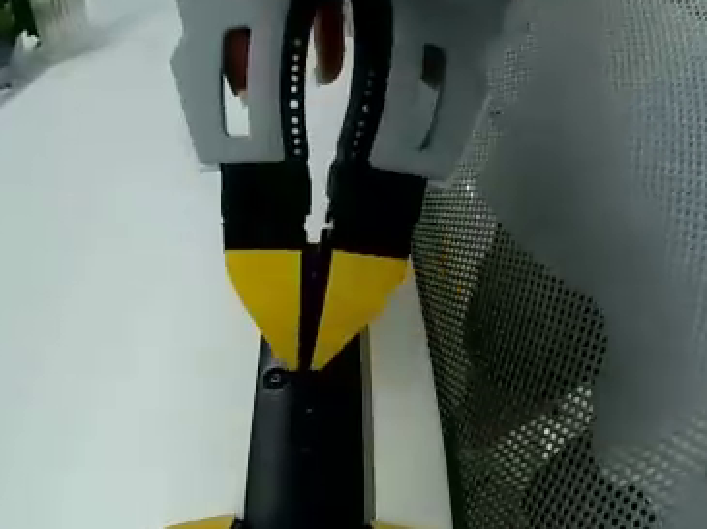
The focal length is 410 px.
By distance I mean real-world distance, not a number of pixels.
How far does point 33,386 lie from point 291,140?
0.147 meters

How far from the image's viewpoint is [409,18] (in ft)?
0.288

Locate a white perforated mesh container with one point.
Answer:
(655, 305)

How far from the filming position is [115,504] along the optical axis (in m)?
0.106

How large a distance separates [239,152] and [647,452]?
6.02 inches

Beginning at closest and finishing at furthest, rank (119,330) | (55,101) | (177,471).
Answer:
(177,471), (119,330), (55,101)

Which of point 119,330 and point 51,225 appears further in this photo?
point 51,225

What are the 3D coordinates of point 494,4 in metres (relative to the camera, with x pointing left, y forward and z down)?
(-0.038, 0.086, -0.068)

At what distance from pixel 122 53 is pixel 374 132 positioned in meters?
0.496

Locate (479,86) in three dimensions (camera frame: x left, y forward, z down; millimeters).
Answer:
(-34, 98, -48)

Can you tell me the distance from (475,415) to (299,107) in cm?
13.3

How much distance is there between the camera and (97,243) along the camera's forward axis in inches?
7.39

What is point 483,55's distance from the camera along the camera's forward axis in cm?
9.4

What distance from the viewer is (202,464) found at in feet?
0.402

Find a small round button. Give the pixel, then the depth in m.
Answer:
(276, 378), 0.139 m

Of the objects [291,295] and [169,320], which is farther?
[169,320]

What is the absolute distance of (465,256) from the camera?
19.9 cm

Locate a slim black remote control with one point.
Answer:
(303, 479)

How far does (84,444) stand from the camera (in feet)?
0.387

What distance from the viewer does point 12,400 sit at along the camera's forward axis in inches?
4.82
